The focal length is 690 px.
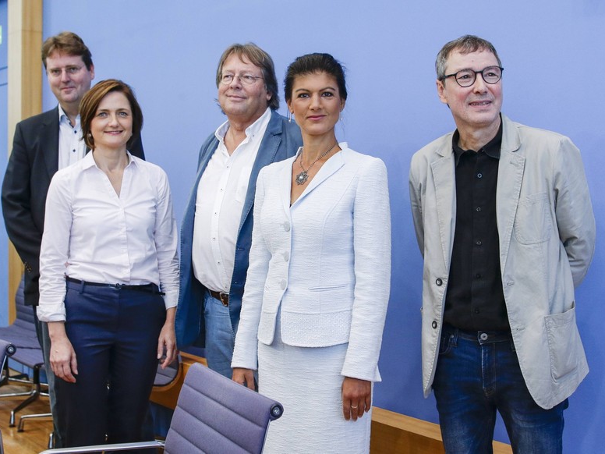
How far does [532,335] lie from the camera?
1.80 meters

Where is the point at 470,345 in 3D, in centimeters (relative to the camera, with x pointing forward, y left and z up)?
(191, -47, -33)

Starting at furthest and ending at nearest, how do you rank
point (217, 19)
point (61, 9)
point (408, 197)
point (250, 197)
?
point (61, 9), point (217, 19), point (408, 197), point (250, 197)

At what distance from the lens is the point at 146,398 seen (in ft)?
8.30

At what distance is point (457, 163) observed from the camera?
1990mm

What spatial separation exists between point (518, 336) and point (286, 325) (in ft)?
2.04

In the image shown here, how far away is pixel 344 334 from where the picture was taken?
1.90 metres

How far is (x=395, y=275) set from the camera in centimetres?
279

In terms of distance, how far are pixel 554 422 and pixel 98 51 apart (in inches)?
146

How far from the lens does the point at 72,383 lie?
2.41m

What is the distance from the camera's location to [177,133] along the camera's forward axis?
3910 mm

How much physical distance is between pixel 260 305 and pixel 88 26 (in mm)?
3175

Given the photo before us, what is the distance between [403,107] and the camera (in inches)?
108

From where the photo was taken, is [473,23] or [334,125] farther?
[473,23]

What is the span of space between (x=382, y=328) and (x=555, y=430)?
0.53 metres

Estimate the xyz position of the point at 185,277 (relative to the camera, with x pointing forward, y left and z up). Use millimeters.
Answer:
(2459, 419, -180)

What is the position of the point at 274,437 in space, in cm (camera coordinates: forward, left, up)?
(198, 8, -61)

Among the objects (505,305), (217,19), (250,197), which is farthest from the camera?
(217,19)

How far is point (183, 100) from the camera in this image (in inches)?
152

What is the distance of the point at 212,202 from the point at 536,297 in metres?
1.15

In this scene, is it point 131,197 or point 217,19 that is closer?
point 131,197

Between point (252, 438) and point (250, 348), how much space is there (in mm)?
541

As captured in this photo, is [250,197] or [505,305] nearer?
[505,305]
